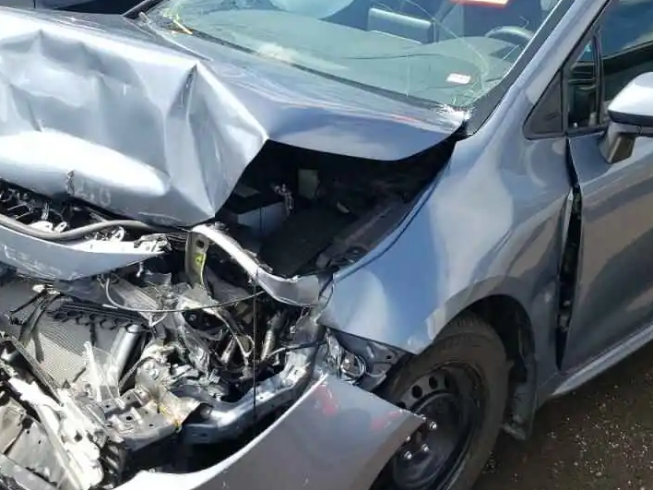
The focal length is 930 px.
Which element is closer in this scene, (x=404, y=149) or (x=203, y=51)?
(x=404, y=149)

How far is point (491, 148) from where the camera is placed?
8.23 ft

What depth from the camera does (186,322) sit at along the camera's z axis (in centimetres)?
227

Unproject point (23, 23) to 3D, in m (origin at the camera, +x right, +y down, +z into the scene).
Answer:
(-0.87, -0.64, 2.74)

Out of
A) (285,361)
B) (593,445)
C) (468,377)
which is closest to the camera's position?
(285,361)

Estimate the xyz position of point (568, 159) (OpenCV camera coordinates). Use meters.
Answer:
(0.70, -0.25, 2.69)

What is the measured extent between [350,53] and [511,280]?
35.8 inches

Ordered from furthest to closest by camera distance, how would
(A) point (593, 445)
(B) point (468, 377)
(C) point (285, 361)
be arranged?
(A) point (593, 445)
(B) point (468, 377)
(C) point (285, 361)

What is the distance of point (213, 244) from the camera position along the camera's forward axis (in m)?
2.31

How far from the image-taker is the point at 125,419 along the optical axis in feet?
7.03

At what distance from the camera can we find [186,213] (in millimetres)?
2279

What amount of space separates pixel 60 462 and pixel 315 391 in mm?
675

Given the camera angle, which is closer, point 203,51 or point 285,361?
point 285,361

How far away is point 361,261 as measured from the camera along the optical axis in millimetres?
2252

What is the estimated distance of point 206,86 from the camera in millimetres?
2357

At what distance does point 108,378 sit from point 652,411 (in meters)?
2.10

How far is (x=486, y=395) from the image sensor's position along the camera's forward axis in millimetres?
2683

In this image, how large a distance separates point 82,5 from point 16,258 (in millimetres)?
3293

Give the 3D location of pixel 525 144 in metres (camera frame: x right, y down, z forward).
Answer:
(0.55, -0.28, 2.59)

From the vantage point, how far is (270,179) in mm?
2579

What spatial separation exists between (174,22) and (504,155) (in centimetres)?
144

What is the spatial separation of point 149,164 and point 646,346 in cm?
227

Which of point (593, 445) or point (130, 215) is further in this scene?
point (593, 445)
